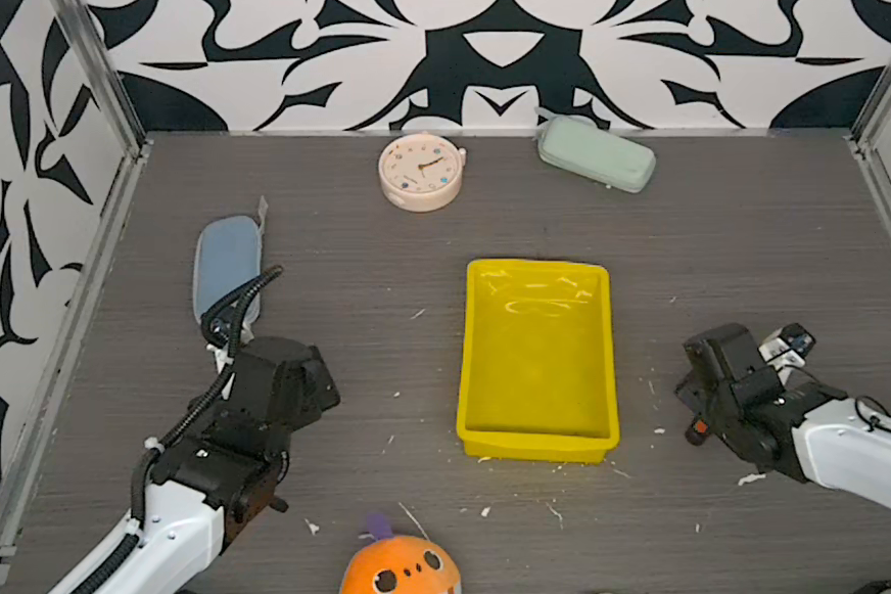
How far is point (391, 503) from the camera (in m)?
0.873
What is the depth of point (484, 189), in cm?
117.3
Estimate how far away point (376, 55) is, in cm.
117.0
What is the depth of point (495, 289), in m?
1.030
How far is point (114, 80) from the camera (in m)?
1.185
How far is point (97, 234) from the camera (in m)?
1.183
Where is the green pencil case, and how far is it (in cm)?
(623, 163), 116.7 cm
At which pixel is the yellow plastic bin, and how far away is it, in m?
(538, 381), 0.974 m
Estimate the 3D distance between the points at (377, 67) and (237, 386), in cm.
65.4
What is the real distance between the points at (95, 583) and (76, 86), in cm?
83.5
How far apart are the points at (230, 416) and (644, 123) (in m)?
0.857
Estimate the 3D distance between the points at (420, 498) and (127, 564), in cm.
41.2
